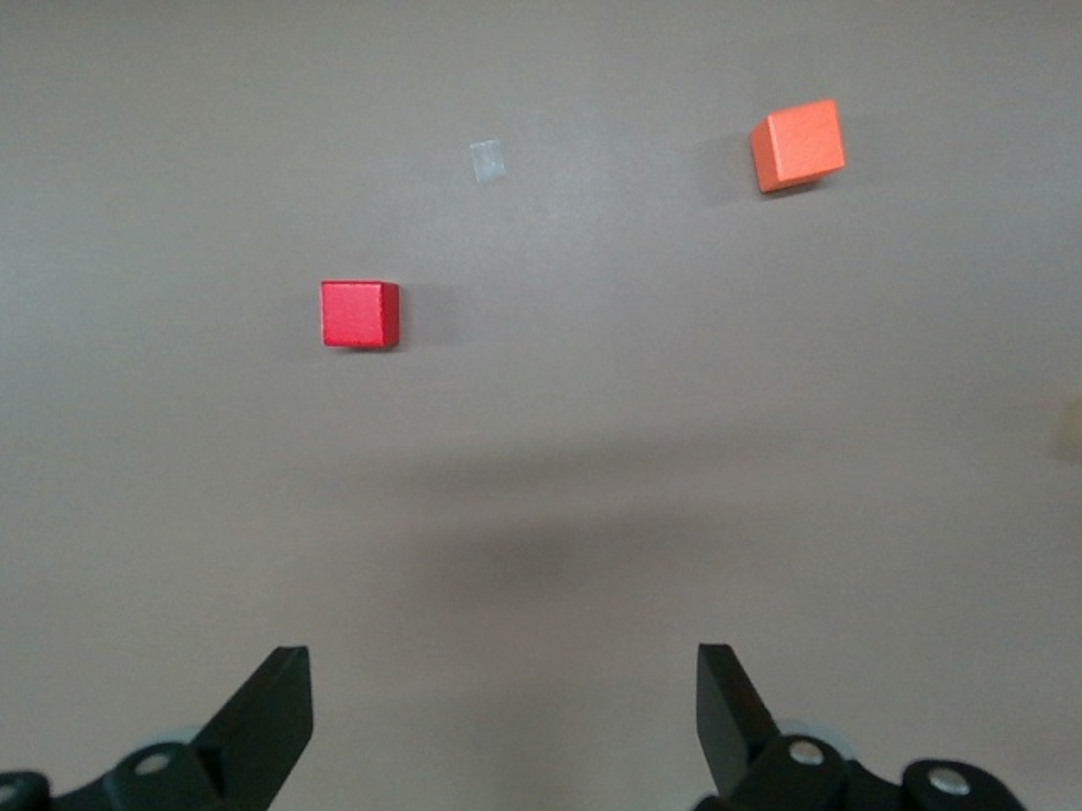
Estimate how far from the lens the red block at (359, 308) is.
49.7 centimetres
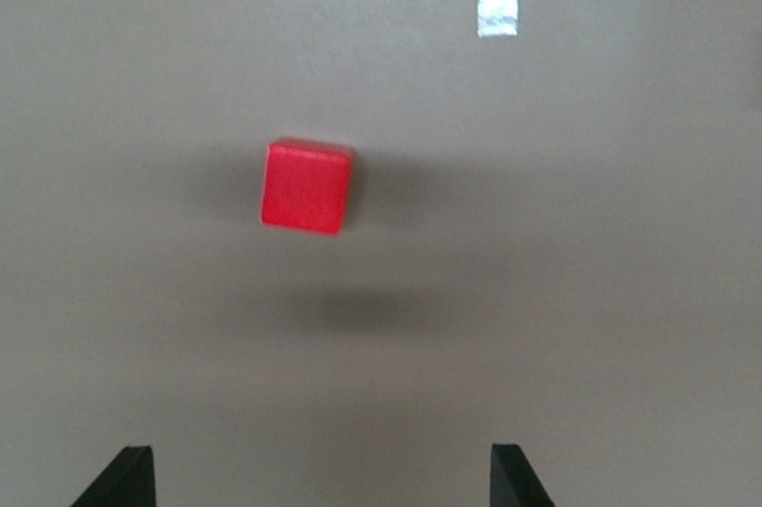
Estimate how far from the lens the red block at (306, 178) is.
33.3 centimetres
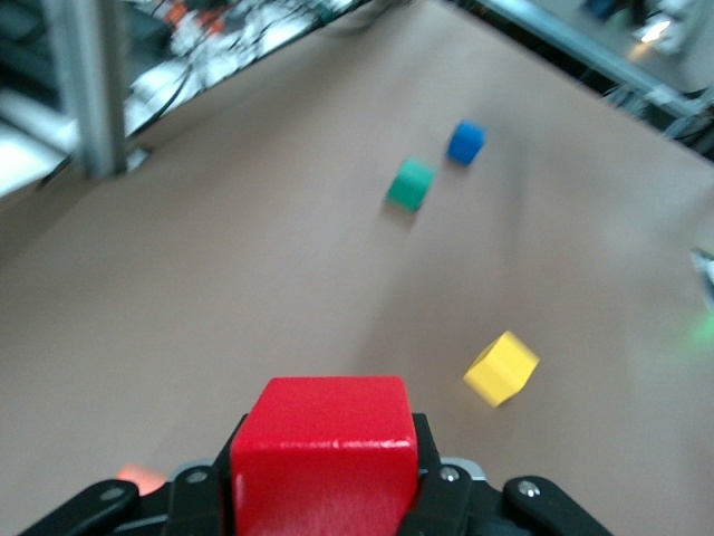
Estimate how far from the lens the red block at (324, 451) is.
11.0 centimetres
